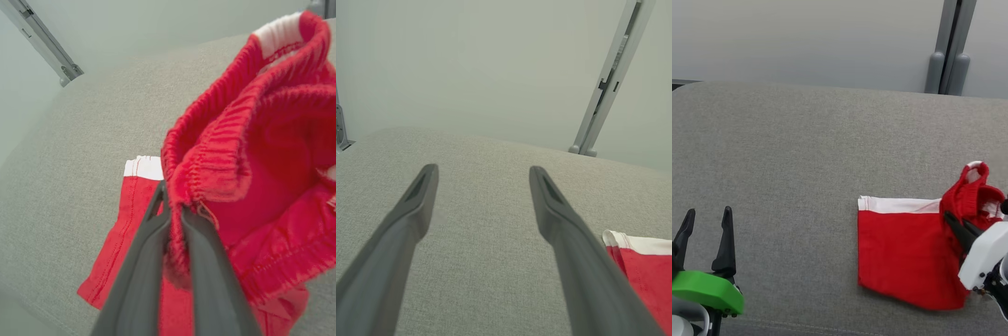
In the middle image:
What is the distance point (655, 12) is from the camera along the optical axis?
70.7 cm

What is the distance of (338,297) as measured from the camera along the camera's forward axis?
5.0cm

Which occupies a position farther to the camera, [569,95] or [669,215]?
[569,95]

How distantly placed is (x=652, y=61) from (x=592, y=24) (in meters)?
0.239

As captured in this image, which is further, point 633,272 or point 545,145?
point 545,145

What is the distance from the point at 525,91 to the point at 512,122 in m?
0.128

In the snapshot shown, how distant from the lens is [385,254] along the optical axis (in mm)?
62

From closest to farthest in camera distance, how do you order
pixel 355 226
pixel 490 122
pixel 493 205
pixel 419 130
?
pixel 355 226, pixel 493 205, pixel 419 130, pixel 490 122

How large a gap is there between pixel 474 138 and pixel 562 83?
0.466 m

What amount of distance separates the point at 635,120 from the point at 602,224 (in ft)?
2.246

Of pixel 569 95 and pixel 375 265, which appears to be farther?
pixel 569 95

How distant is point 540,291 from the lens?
0.808ft

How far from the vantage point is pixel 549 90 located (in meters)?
0.829

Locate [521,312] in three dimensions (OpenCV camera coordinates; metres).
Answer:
(0.017, 0.141, 0.227)

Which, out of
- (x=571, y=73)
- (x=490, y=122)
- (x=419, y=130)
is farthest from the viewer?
(x=490, y=122)

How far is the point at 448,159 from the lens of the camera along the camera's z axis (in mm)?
414

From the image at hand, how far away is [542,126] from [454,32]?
0.461 meters

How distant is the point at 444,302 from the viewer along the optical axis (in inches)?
8.53

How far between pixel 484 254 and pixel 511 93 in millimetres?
681

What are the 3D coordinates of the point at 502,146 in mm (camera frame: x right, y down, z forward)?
(-5, -47, 502)

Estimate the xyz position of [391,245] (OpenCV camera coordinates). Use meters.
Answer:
(-0.033, 0.023, 0.064)

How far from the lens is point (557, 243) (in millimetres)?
80

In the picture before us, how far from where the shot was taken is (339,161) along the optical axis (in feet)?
1.217
